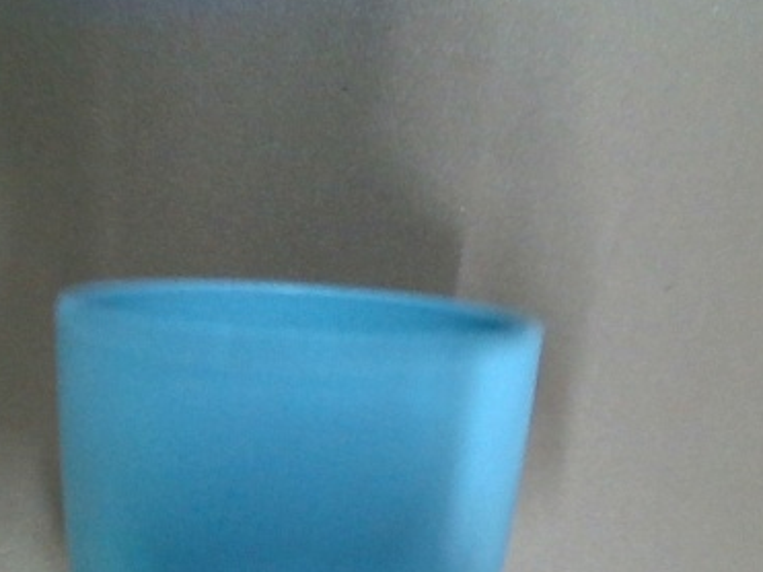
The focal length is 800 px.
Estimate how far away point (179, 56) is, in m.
0.153
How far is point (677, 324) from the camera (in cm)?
17.1
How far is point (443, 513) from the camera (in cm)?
11.9
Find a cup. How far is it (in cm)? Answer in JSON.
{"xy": [291, 459], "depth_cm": 10.8}
